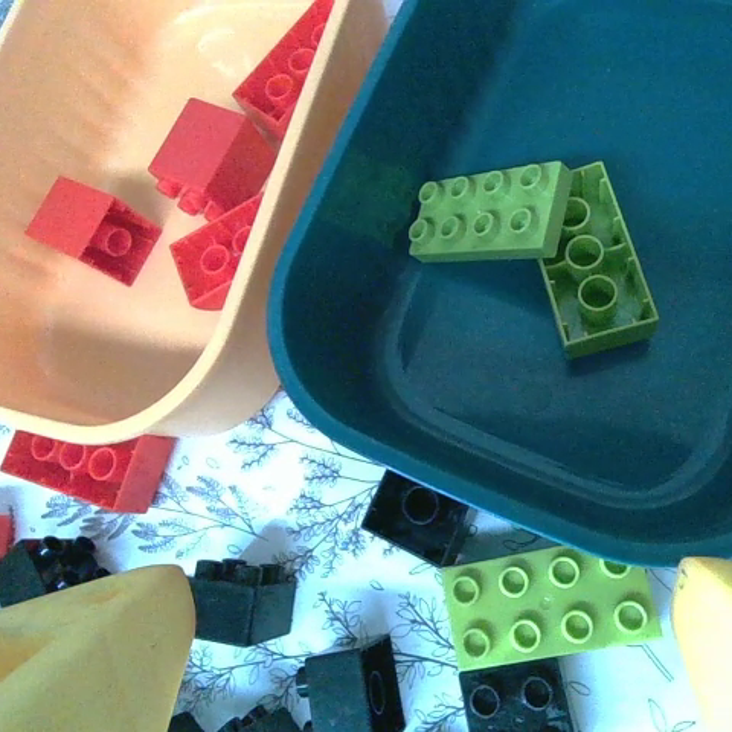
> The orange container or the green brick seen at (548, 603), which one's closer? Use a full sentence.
Between the orange container and the green brick seen at (548, 603), the nearer to the camera turns out to be the green brick.
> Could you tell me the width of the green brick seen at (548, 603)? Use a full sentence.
The breadth of the green brick seen at (548, 603) is about 3.1 centimetres.
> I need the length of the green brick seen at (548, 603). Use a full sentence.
Taking its longest dimension, the green brick seen at (548, 603) measures about 6.3 centimetres.
